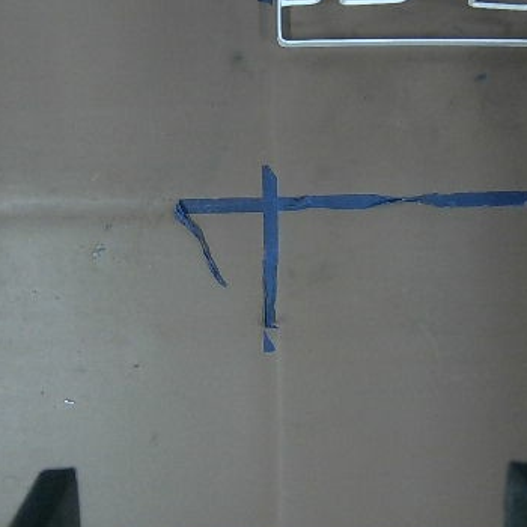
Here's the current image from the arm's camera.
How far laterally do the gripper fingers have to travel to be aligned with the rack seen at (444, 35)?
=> right 0.126 meters
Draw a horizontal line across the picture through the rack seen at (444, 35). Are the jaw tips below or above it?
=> below
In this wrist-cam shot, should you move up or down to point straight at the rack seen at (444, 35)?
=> up
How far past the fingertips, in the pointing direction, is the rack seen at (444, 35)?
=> 0.328 meters
